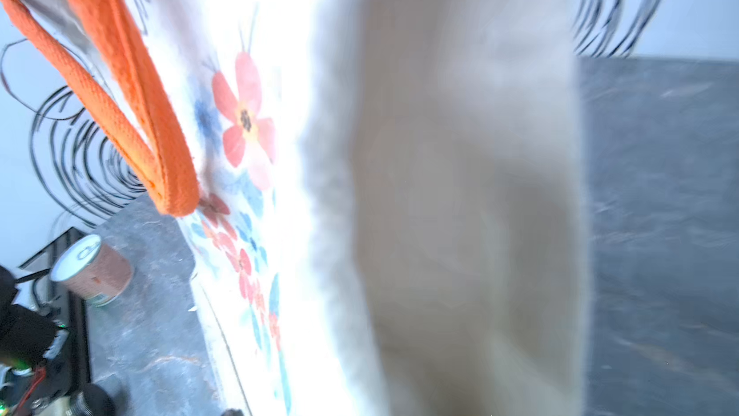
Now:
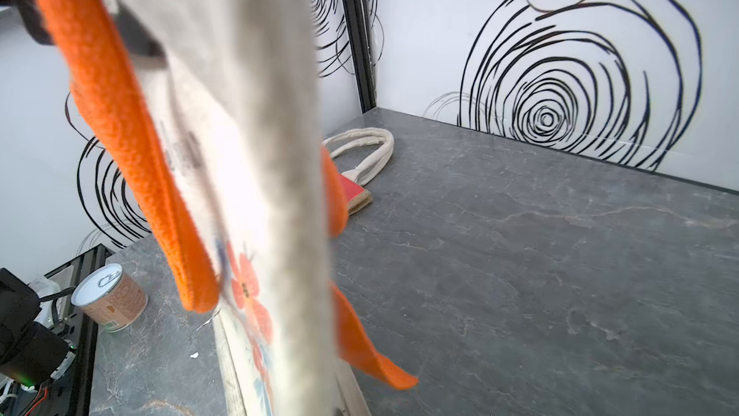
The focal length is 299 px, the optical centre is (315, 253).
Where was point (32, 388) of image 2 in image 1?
[27, 371]
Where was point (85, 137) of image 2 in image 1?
[32, 108]
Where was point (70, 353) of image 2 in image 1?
[62, 332]
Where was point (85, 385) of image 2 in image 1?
[84, 357]
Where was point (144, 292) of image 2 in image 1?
[128, 262]
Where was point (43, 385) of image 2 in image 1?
[38, 366]
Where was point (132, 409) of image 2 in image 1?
[138, 370]
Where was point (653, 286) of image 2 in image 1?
[636, 159]
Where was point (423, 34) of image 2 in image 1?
out of view
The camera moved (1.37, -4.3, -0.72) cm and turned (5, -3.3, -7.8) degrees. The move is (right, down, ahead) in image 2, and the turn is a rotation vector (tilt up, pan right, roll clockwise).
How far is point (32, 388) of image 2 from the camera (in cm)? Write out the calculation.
In image 1: (27, 371)
Lens distortion: small, but non-square pixels can throw off triangulation
Depth by eye ≈ 38.7 cm
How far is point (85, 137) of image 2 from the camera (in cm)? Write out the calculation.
In image 1: (32, 108)
Lens distortion: small, but non-square pixels can throw off triangulation
Depth by eye ≈ 57.4 cm
